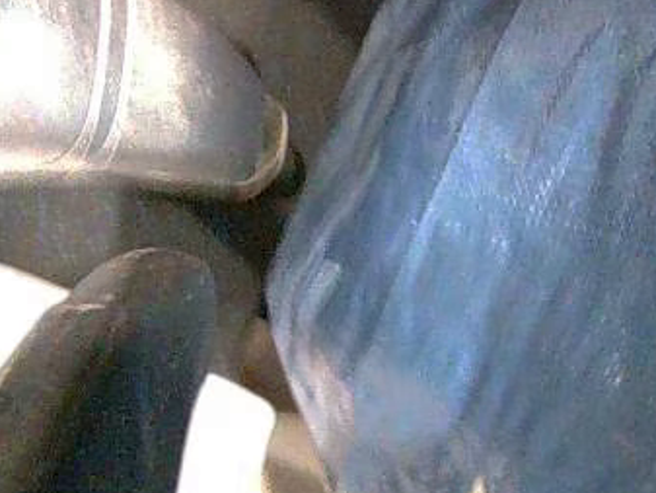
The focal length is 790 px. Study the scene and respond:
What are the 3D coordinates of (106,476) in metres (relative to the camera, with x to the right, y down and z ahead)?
(-0.020, 0.021, 0.074)

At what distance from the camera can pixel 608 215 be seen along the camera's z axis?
18.0cm

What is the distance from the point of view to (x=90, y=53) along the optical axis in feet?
0.787

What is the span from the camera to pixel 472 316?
21.9 centimetres

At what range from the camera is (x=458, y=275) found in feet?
0.756

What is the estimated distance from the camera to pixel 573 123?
203mm

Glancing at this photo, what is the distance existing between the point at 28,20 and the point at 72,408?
0.571ft

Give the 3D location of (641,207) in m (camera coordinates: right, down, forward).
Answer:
(0.071, -0.009, 0.172)

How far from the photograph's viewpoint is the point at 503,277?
0.211 m

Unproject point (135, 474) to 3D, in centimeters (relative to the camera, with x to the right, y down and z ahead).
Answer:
(-1.8, 2.2, 7.9)

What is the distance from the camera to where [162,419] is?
8.2 cm

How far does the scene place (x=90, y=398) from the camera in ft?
0.226

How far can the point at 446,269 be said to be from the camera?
0.236 metres
